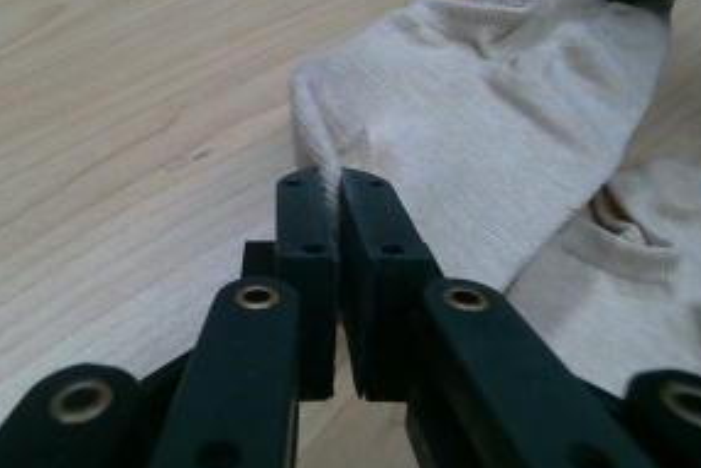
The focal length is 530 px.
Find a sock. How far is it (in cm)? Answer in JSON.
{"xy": [476, 101], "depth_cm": 16.0}
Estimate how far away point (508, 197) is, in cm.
13.1
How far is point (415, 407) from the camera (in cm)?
7.5
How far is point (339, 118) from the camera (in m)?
0.137
